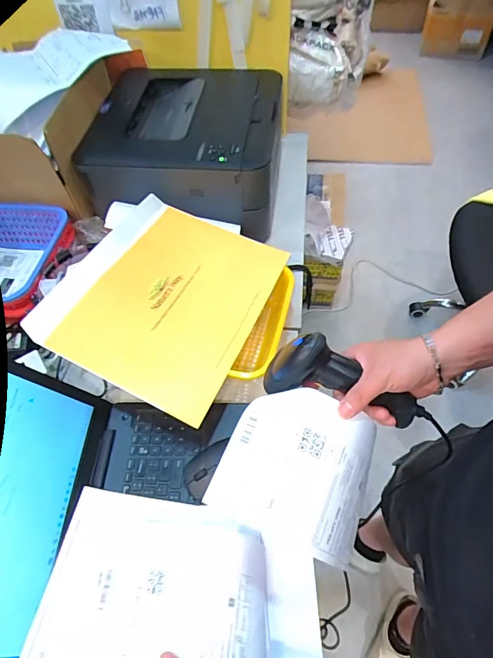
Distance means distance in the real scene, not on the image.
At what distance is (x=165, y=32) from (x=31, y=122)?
34.1 centimetres

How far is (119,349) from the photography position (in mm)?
557

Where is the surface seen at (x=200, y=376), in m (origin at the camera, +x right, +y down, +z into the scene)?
(-0.065, 0.067, 0.571)

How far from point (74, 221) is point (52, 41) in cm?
36.6

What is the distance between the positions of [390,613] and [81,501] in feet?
3.08

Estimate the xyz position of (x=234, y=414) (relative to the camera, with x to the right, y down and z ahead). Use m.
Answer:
(-0.019, 0.129, 0.610)

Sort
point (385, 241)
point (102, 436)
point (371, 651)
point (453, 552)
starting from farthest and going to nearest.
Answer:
point (385, 241)
point (371, 651)
point (102, 436)
point (453, 552)

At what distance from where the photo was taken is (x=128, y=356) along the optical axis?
21.93 inches

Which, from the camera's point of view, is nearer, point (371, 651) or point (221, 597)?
point (221, 597)

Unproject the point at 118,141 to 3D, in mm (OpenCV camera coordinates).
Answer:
(-241, -351, 757)

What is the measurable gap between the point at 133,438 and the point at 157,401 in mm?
107

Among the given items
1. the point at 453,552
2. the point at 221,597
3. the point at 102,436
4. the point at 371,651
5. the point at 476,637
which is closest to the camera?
the point at 476,637

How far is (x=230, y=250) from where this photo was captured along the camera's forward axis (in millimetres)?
686

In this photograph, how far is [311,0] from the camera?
0.84m

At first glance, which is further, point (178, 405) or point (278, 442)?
point (178, 405)

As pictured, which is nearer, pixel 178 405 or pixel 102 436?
pixel 178 405

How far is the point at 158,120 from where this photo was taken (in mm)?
881

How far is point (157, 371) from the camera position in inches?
21.98

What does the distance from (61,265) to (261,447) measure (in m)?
0.50

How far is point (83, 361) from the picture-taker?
21.07 inches

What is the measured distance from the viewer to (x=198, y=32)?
794 mm

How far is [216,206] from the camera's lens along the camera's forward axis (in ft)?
2.46

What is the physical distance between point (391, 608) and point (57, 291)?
3.740ft
